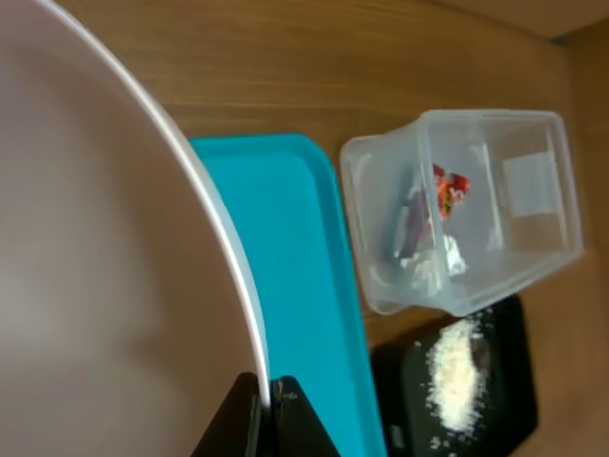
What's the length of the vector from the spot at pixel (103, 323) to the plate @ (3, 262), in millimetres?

30 mm.

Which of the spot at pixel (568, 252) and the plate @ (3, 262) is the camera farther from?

The spot at pixel (568, 252).

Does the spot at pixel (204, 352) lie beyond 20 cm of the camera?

No.

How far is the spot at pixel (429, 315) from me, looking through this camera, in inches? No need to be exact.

22 in.

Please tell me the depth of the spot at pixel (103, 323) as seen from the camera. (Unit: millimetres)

117 mm.

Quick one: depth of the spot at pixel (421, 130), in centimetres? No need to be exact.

39 cm.

